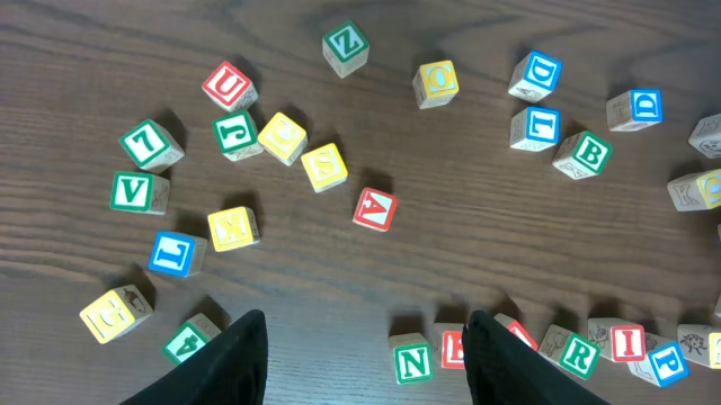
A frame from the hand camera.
- Tell me how wide the red-rimmed cube at (374, 214) is. (Unit: mm) Format: JSON
- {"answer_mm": 30}
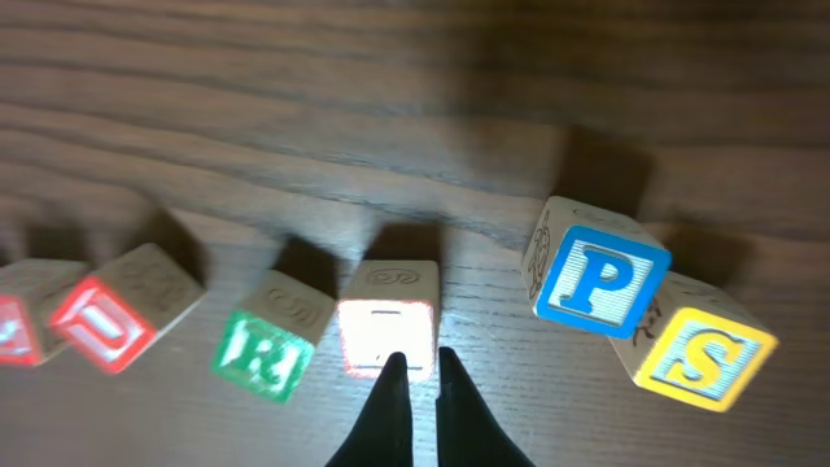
- Tell me how wide the green-faced block at (263, 357) is. (Unit: mm) Format: JSON
- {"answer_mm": 30}
